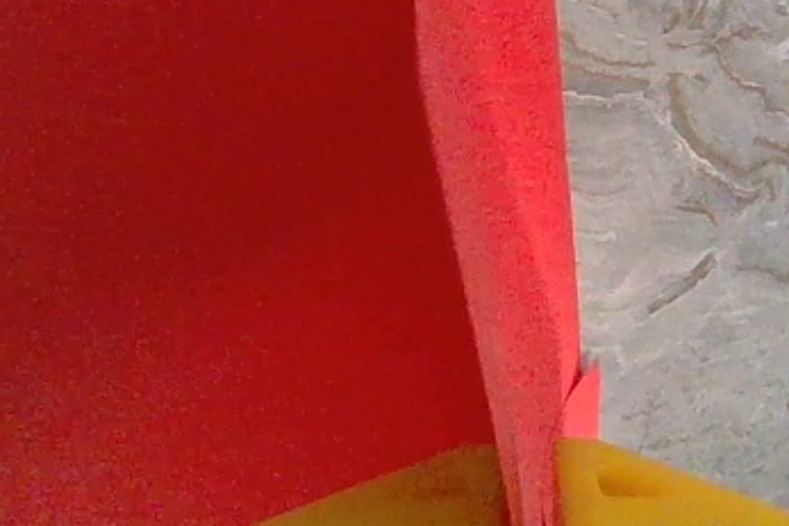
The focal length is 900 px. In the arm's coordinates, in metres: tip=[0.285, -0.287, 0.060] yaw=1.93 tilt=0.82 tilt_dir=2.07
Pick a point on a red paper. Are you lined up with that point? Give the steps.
Red paper: pixel (196, 203)
Spot straight below the gripper: (317, 351)
Gap right in the picture ≈ -0.013 m
Gap up in the picture ≈ 0.025 m
Picture right, in the arm's axes = (cos(yaw), sin(yaw)) = (cos(1.93), sin(1.93)) = (-0.352, 0.936)
Picture up, in the arm's axes = (-sin(yaw), cos(yaw)) = (-0.936, -0.352)
Move = gap right × picture right + gap up × picture up = -0.013 × (-0.352, 0.936) + 0.025 × (-0.936, -0.352) = (-0.019, -0.021) m
Goal = tip + move = (0.285, -0.287) + (-0.019, -0.021) = (0.266, -0.308) m
Length of the move = √((-0.019)² + (-0.021)²) = 0.028 m
Lined up (within 0.02 m)? 0.028 ≥ 0.02, so no
